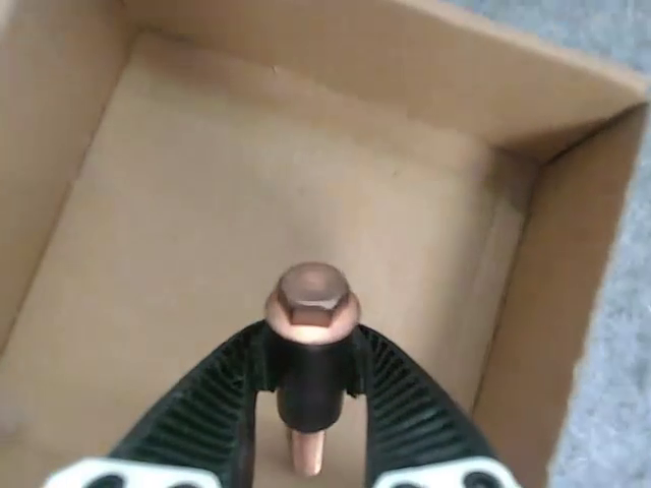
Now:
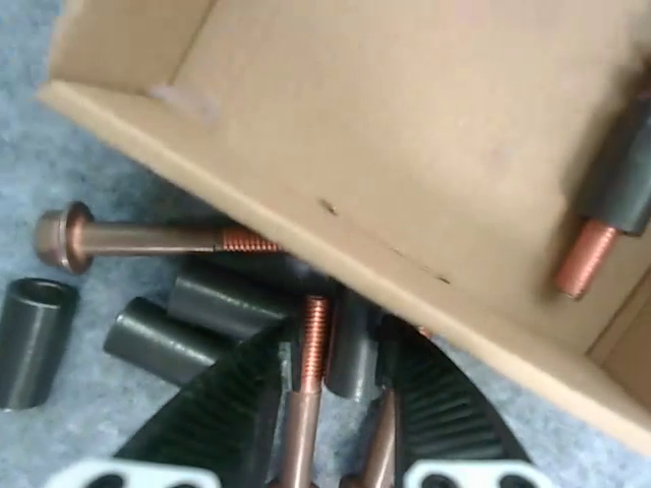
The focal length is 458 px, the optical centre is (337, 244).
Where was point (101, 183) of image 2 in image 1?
out of view
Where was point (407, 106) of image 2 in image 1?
hidden
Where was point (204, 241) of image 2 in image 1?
out of view
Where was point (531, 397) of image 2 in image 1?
out of view
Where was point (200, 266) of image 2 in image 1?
out of view
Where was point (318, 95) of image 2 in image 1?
[119, 383]
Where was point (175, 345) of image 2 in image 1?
out of view
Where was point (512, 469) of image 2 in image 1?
on the gripper
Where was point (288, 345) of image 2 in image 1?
on the gripper
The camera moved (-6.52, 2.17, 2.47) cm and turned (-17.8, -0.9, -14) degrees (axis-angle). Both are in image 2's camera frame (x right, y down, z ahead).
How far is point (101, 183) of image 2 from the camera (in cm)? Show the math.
In image 1: out of view, so can't triangulate
Depth ≈ 13.2 cm
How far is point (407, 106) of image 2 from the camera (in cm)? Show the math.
In image 1: hidden, so can't triangulate
Depth ≈ 12.9 cm
